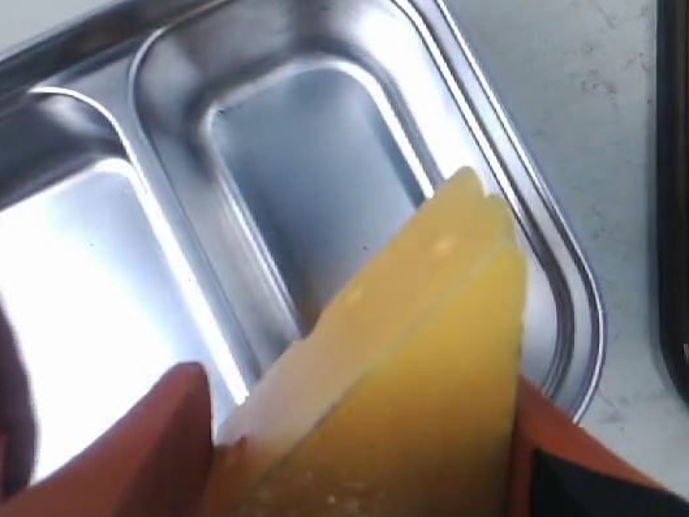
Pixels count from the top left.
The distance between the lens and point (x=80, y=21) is 157 mm.
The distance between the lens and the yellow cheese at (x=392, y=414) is 95 mm.
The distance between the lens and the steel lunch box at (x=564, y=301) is 165 mm.
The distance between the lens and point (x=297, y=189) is 218 mm.
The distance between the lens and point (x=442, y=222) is 111 mm.
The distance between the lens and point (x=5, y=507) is 73 mm.
